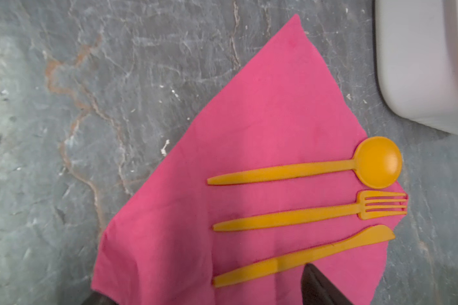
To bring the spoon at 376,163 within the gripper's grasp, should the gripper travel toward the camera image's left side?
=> No.
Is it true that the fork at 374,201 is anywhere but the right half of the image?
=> No.
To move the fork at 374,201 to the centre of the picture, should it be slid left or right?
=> Left.
